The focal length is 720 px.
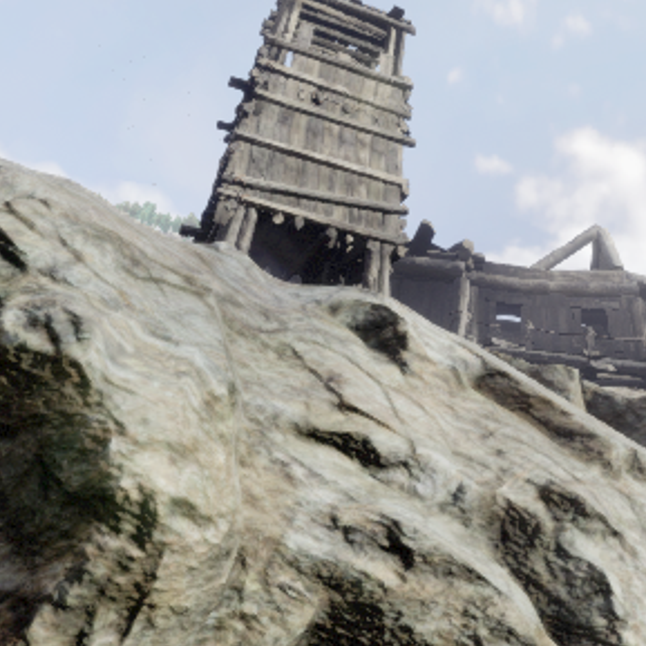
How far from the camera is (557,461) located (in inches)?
205

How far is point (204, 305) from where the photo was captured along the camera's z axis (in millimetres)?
4373

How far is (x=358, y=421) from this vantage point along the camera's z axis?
4.60 meters

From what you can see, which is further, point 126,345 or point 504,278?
point 504,278

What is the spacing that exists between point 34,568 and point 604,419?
298 inches

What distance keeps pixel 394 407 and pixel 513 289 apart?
1786 cm

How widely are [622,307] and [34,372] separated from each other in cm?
2055

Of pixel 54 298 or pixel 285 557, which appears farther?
pixel 285 557

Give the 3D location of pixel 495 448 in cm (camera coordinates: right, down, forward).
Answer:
(119, 81, 523)

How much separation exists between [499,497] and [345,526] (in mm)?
1254

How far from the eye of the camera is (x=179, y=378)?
3305mm

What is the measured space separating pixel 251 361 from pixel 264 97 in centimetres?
1038

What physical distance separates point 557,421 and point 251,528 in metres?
3.08

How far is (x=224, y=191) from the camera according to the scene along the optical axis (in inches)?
521

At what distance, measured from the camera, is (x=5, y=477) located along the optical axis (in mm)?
2943

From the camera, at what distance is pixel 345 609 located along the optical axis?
3.80m

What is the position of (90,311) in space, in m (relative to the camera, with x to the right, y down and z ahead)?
(-1.02, -0.07, 3.20)

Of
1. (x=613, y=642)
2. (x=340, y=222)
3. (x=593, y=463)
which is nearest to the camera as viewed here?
(x=613, y=642)

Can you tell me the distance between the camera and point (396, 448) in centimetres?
462

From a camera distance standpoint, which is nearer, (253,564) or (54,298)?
(54,298)

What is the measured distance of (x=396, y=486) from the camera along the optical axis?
14.9 ft

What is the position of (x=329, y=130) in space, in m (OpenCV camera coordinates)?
(0.14, -4.03, 14.42)

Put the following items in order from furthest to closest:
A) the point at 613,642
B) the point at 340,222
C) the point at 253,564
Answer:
the point at 340,222 → the point at 613,642 → the point at 253,564
